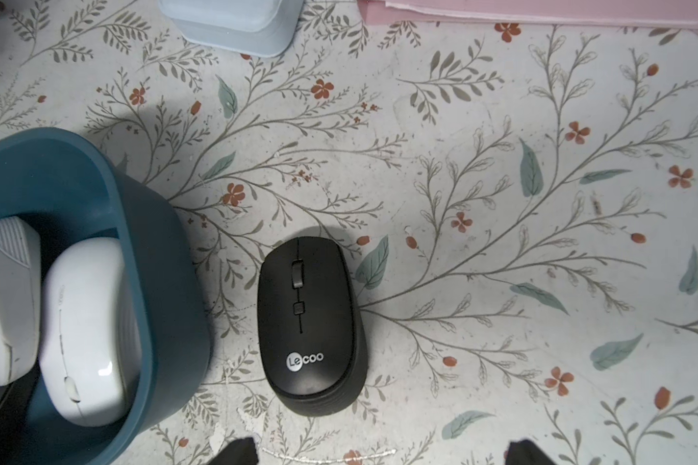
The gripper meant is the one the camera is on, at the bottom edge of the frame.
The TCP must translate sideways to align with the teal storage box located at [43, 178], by 203 millimetres to the left.
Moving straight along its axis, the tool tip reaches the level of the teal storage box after 133 millimetres.
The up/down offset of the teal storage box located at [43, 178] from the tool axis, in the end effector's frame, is 46 millimetres up.
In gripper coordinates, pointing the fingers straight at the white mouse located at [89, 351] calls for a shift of 172 millimetres to the left and 38 millimetres down.
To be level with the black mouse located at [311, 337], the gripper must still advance 82 millimetres.
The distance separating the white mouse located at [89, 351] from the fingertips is 197 millimetres.
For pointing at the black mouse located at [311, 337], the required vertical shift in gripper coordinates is down.
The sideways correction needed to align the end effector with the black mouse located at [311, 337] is 41 millimetres to the left.
